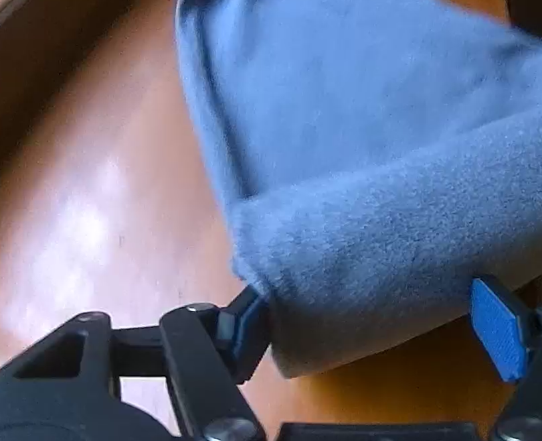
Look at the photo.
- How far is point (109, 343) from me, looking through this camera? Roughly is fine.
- 93 millimeters
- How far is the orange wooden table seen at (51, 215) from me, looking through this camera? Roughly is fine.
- 317 millimeters
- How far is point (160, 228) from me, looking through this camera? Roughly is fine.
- 287 millimeters
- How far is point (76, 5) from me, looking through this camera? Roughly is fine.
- 443 millimeters
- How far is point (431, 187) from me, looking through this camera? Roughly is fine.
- 147 millimeters
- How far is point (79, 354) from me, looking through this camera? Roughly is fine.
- 95 millimeters
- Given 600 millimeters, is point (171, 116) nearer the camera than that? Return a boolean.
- true
